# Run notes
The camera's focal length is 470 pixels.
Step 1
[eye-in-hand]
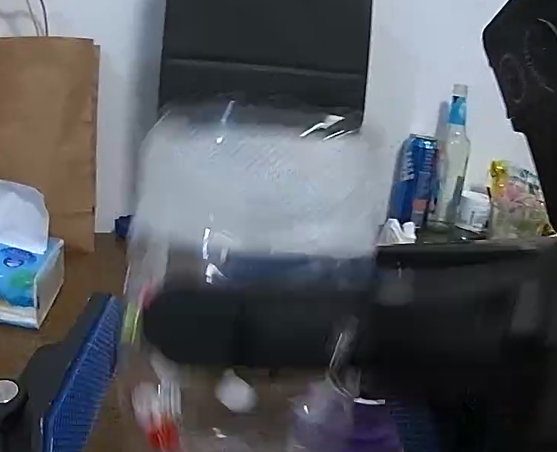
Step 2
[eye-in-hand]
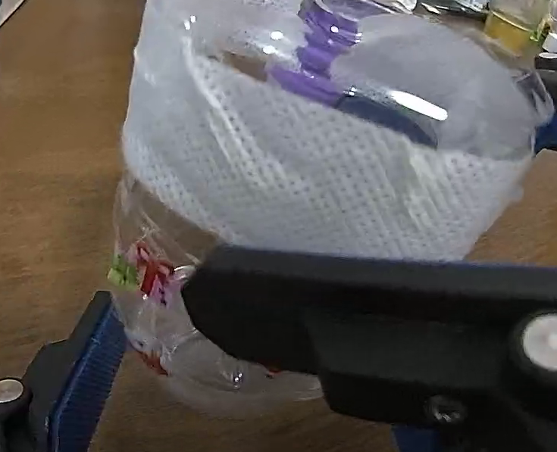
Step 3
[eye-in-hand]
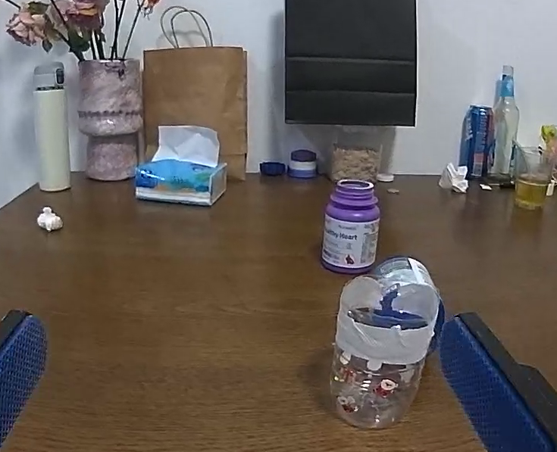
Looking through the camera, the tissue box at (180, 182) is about 74 cm away.
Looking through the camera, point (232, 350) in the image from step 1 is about 9 cm away.
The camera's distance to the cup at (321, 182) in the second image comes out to 5 cm.
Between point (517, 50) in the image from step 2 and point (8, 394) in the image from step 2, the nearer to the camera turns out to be point (8, 394) in the image from step 2.
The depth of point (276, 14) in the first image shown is 50 cm.
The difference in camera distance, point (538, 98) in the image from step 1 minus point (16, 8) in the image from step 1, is -35 cm.
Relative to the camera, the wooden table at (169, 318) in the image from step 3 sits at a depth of 43 cm.
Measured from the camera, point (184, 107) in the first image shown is 51 cm away.
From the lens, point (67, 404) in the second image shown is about 7 cm away.
